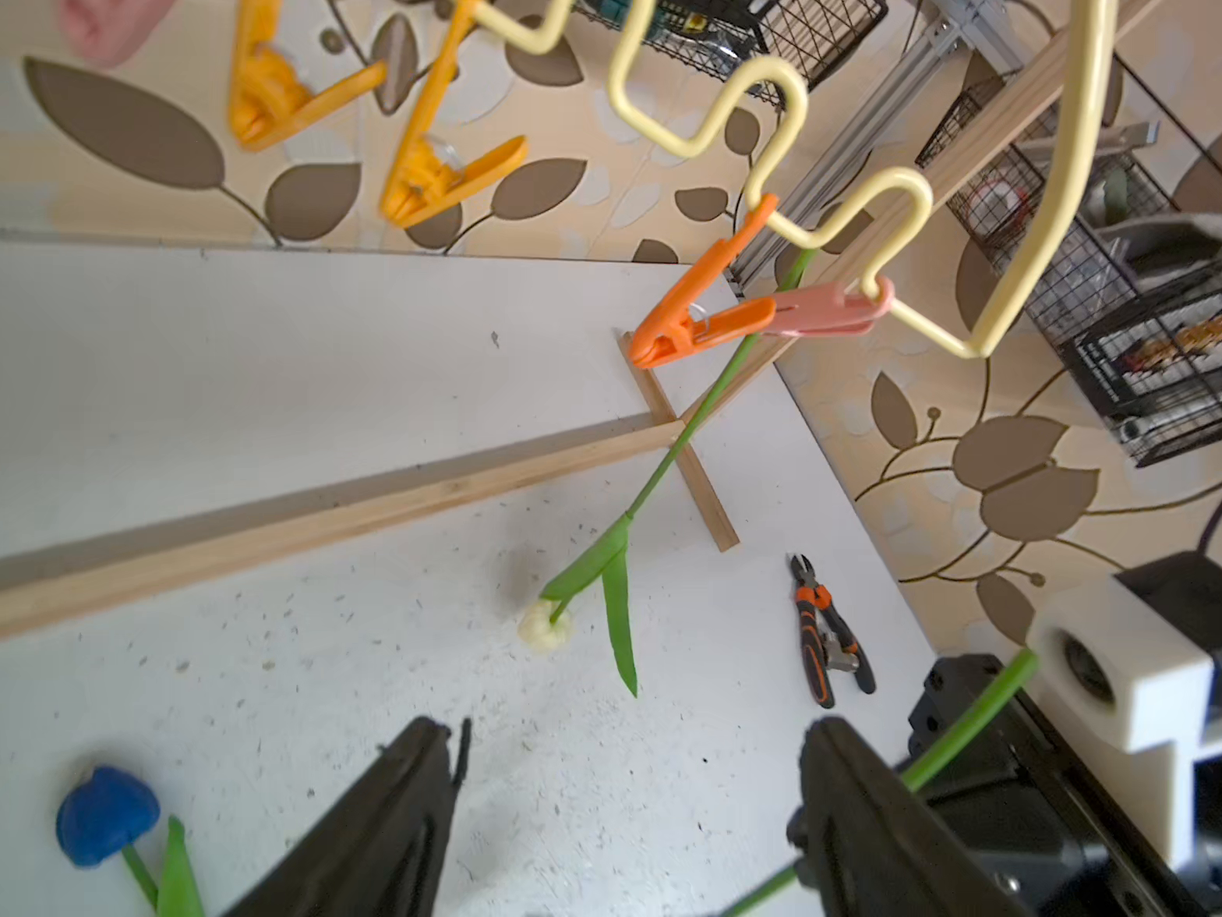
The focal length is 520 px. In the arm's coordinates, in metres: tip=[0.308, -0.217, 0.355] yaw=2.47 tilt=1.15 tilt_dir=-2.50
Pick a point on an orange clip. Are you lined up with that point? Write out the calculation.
Orange clip: pixel (271, 106)
Going straight down, the gripper lands at: (375, 814)
Offset right in the picture: about -0.113 m
Offset up in the picture: about 0.159 m
Picture right, in the arm's axes = (cos(yaw), sin(yaw)) = (cos(2.47), sin(2.47)) = (-0.783, 0.622)
Picture up, in the arm's axes = (-sin(yaw), cos(yaw)) = (-0.622, -0.783)
Move = offset right * picture right + offset up * picture up = -0.113 * (-0.783, 0.622) + 0.159 * (-0.622, -0.783) = (-0.010, -0.195) m
Target = tip + move = (0.308, -0.217) + (-0.010, -0.195) = (0.298, -0.412) m
Distance to move = sqrt((-0.010)^2 + (-0.195)^2) = 0.195 m
Lined up (within 0.02 m)? 0.195 >= 0.02, so no
